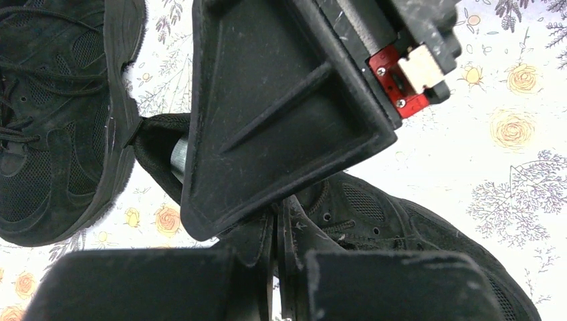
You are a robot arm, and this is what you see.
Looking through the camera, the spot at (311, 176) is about 0.08 meters away.
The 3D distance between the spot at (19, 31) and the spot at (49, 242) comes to 0.17 meters.
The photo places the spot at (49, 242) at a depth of 0.25 meters.
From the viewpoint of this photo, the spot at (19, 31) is 0.22 meters away.
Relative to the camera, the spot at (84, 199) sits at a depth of 0.25 meters.
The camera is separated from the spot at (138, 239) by 0.28 meters.
